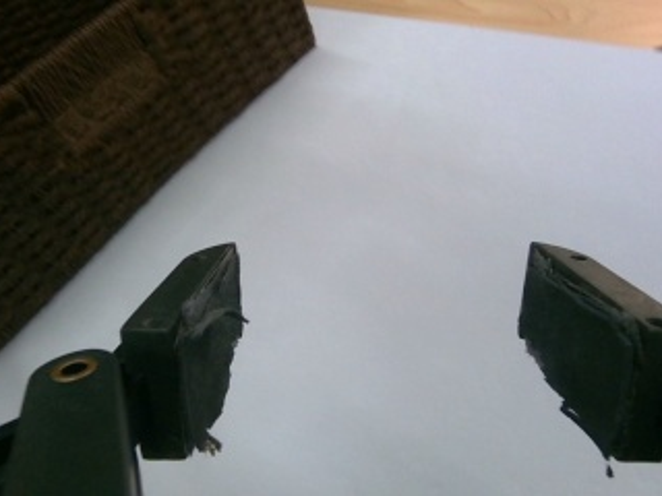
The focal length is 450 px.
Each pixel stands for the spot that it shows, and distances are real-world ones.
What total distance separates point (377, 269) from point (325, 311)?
3.8cm

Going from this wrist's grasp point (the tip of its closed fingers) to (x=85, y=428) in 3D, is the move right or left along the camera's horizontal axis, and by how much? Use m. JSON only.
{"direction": "left", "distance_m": 0.042}

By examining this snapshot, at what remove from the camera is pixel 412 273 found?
0.834 feet

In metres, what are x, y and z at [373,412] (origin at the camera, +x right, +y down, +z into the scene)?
(0.021, 0.080, 0.219)

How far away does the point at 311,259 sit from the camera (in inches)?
10.98

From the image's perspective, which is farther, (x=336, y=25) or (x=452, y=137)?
(x=336, y=25)

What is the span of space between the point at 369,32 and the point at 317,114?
111 millimetres

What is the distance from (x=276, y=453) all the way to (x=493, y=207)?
0.591 ft

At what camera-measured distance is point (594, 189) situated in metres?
0.25

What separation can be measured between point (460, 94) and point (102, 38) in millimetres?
239

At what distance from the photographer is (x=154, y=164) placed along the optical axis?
0.34 m

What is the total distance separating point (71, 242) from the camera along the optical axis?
1.023 feet

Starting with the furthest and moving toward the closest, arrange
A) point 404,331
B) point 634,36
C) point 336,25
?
point 336,25
point 634,36
point 404,331

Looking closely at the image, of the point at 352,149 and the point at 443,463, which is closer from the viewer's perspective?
the point at 443,463

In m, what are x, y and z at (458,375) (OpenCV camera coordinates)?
(0.062, 0.062, 0.217)

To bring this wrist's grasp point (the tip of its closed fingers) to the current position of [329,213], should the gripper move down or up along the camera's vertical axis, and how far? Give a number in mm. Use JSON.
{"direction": "up", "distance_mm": 29}

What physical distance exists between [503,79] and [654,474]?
256 mm

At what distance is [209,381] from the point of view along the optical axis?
8.2 centimetres

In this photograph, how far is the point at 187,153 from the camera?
356mm

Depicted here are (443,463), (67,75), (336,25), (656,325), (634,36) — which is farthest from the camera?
(336,25)

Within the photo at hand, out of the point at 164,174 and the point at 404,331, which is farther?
the point at 164,174

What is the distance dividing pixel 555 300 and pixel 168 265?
0.27m

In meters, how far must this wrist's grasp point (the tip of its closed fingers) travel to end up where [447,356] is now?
0.13

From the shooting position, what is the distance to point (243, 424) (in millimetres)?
234

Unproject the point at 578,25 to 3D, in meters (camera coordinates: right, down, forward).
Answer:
(0.199, -0.179, 0.355)

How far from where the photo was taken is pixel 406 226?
27.3cm

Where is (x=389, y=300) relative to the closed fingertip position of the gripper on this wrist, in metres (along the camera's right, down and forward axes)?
(0.021, 0.023, 0.137)
